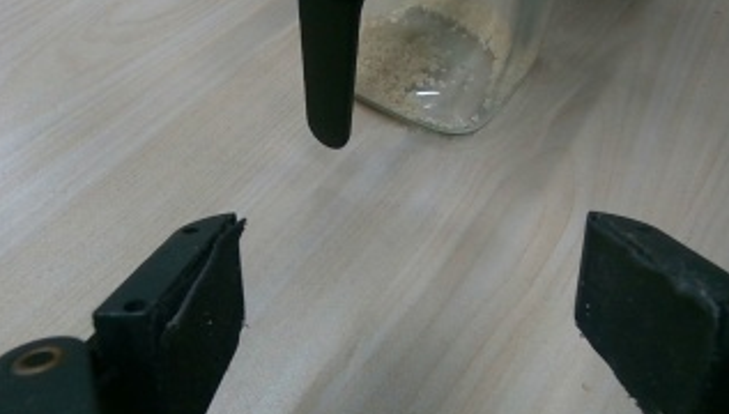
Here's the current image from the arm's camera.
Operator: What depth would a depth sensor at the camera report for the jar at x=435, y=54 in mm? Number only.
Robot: 211
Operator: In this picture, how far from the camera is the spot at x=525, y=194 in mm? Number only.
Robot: 172
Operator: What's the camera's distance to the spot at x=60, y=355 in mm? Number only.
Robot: 66
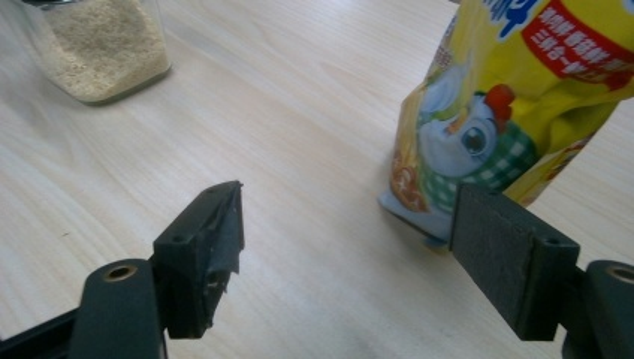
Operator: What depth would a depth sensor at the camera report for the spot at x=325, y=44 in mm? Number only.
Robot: 298
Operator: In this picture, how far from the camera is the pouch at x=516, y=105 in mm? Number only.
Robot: 100
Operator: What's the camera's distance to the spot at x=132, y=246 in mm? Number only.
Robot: 160
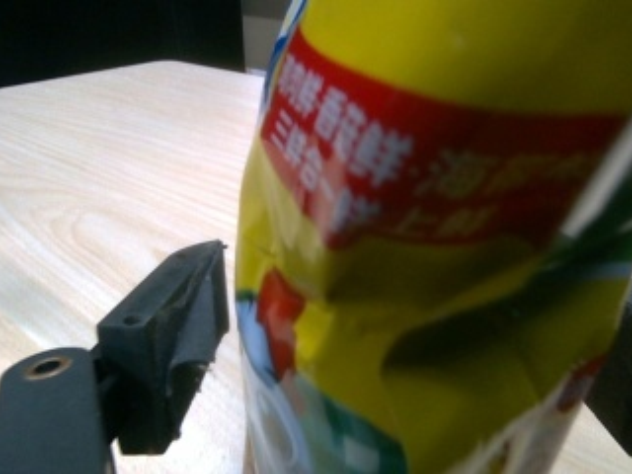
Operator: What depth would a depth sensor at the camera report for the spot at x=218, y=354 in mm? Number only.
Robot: 176
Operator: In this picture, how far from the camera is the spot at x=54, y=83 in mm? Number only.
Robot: 537
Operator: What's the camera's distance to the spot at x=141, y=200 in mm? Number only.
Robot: 291
